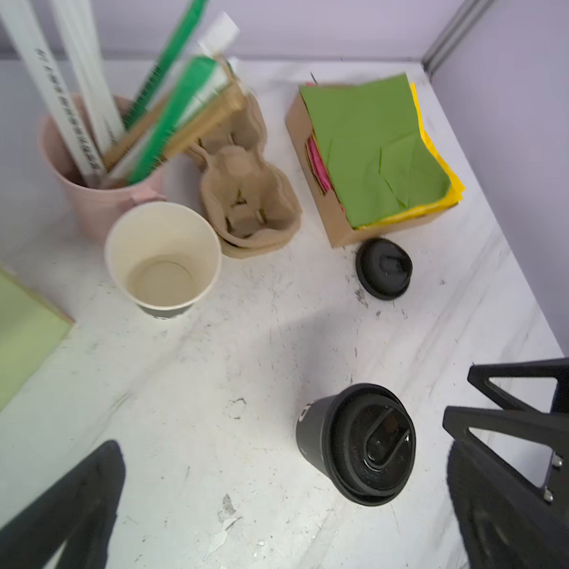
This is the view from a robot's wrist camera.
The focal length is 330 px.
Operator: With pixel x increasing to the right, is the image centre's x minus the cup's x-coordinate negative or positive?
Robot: positive
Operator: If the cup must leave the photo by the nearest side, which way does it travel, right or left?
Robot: left
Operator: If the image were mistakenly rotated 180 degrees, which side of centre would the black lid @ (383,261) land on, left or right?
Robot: left
